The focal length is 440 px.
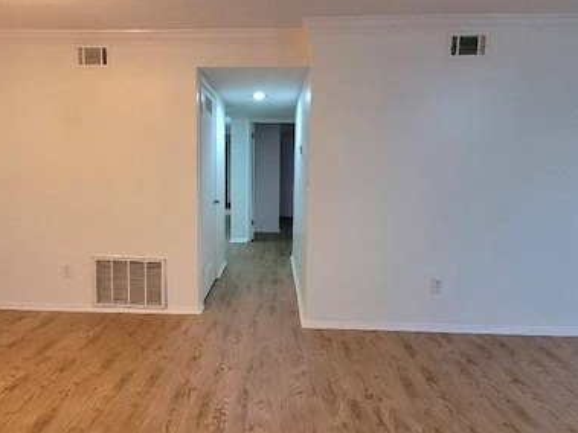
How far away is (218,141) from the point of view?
4.92 m

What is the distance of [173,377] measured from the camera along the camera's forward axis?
105 inches

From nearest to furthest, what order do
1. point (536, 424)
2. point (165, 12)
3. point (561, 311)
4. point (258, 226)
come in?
1. point (536, 424)
2. point (165, 12)
3. point (561, 311)
4. point (258, 226)

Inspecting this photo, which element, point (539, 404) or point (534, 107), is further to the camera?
point (534, 107)

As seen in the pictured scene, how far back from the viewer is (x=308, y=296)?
363cm

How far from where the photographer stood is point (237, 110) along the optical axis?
6177mm

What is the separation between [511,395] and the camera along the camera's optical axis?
265 centimetres

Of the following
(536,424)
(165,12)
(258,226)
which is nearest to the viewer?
(536,424)

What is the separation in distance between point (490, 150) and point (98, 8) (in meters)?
3.03

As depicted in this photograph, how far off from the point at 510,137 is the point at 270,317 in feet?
7.68

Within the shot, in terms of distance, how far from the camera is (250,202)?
731 cm

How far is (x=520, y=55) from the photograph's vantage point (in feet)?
11.2

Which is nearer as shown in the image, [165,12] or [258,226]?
[165,12]

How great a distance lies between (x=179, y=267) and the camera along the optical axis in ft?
12.5

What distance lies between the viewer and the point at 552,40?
134 inches

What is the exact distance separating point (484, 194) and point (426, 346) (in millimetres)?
1233

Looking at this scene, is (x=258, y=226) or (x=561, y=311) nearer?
(x=561, y=311)

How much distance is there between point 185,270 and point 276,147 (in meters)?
5.08

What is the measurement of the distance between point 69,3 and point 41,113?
103 cm

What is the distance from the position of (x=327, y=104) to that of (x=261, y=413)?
222 centimetres

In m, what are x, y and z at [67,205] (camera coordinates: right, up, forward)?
(-1.90, 0.10, 3.66)

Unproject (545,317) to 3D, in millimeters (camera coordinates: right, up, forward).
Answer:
(1992, -794, 3661)

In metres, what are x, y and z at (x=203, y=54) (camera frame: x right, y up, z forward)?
(-0.70, 1.32, 3.56)
